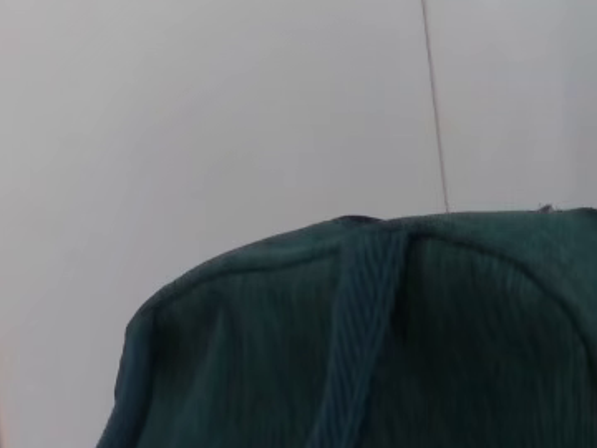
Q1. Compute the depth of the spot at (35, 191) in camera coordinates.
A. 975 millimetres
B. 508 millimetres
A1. B. 508 millimetres

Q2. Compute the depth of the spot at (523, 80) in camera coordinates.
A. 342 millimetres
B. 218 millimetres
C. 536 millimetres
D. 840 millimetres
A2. D. 840 millimetres

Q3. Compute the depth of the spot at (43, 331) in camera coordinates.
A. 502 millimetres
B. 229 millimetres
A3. A. 502 millimetres

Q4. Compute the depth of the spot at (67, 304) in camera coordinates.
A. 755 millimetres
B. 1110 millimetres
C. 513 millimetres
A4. C. 513 millimetres

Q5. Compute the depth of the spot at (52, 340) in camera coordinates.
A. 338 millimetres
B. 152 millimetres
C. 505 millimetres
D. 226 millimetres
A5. C. 505 millimetres

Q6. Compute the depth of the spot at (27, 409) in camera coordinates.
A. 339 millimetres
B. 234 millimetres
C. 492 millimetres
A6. C. 492 millimetres

